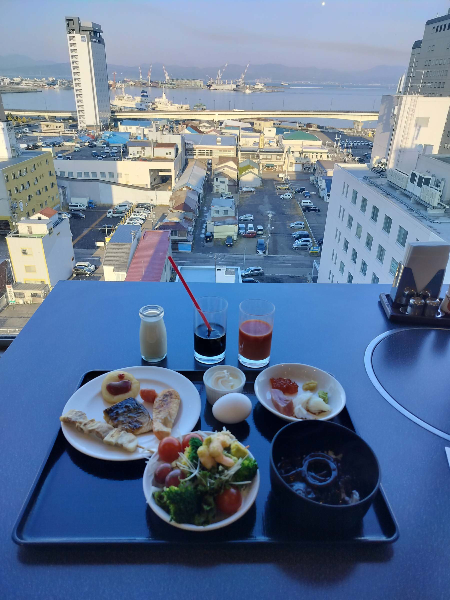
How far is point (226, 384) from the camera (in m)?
0.62
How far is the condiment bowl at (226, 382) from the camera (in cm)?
64.2
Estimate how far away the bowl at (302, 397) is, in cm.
63.0
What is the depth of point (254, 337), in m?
0.70
